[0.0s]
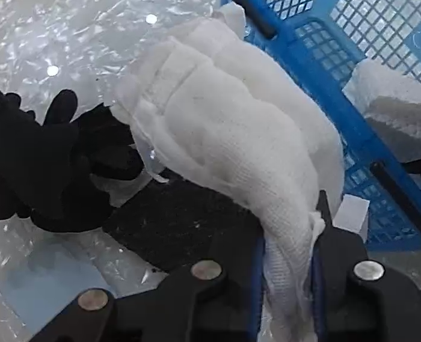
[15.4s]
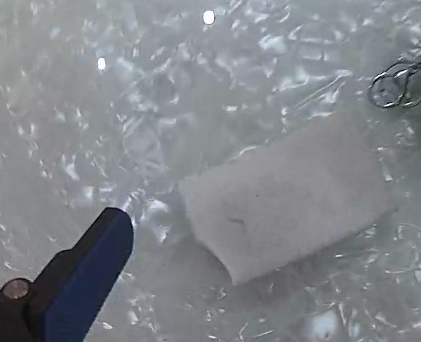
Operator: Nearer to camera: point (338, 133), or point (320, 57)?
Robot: Point (338, 133)
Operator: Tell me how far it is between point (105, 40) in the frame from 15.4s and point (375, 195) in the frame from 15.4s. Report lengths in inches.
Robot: ~6.9 inches
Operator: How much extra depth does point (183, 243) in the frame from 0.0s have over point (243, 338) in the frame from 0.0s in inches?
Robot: ~7.3 inches
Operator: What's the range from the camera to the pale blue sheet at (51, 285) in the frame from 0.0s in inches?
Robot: ~9.4 inches
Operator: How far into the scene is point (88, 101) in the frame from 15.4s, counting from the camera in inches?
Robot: ~8.0 inches
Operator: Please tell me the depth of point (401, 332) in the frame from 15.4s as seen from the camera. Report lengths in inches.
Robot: ~6.2 inches
